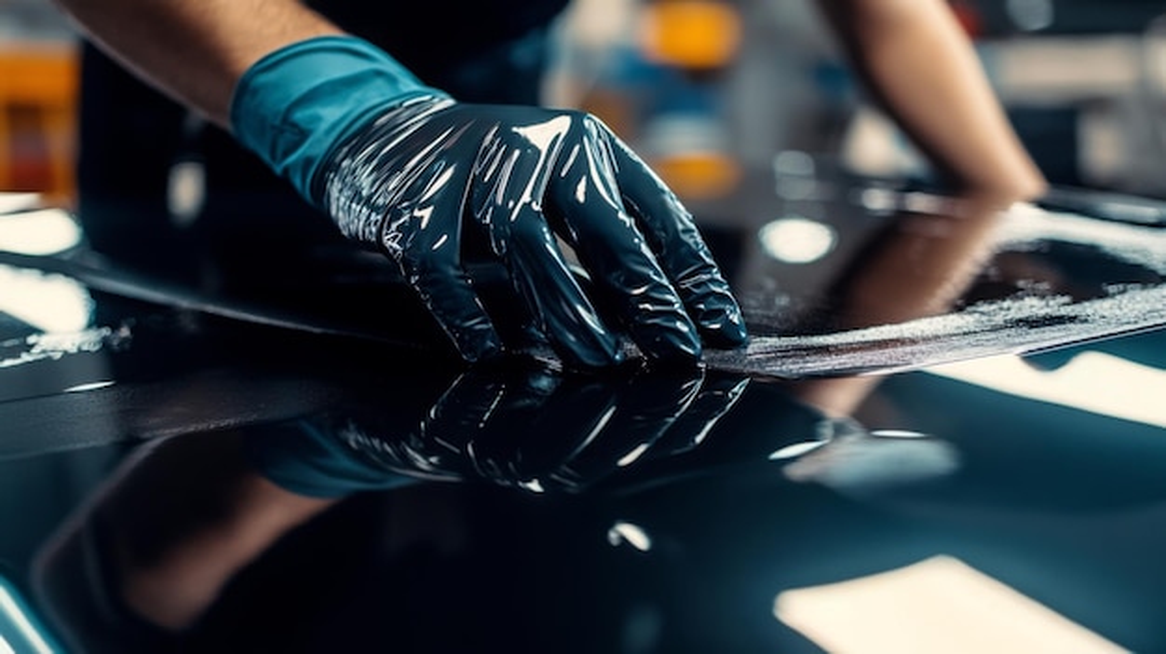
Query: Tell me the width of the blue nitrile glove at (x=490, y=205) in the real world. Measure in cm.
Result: 8.7 centimetres.
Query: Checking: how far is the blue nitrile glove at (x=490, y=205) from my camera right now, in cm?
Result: 61.8 centimetres.
